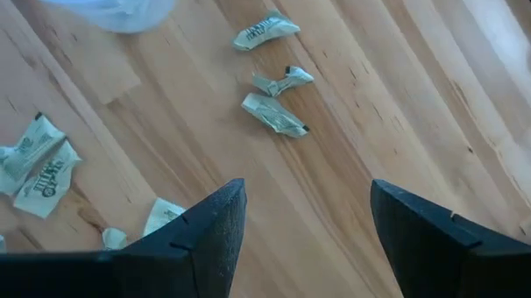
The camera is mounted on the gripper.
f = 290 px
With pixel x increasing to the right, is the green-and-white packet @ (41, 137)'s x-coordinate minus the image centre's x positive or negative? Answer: Negative.
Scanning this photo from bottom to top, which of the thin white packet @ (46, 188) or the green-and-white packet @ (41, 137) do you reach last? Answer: The green-and-white packet.
